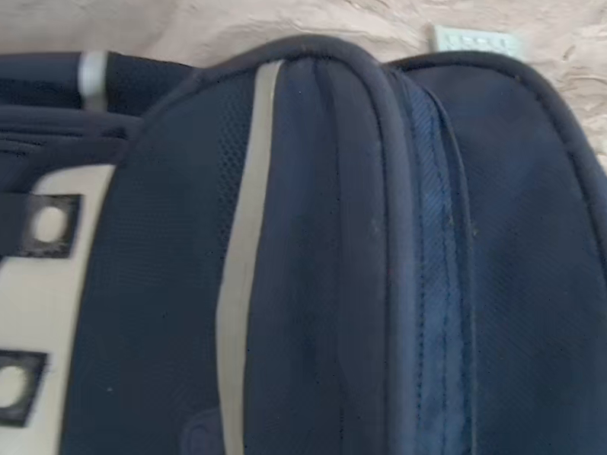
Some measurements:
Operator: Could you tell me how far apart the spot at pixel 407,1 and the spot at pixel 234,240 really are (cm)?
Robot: Roughly 34.8 cm.
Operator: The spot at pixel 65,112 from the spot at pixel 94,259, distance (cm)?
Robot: Roughly 10.4 cm.
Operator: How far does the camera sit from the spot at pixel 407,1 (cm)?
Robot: Roughly 43.1 cm.
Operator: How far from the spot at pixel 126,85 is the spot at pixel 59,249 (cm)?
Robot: Roughly 10.4 cm.
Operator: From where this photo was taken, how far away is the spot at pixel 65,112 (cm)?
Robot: Roughly 27.8 cm.
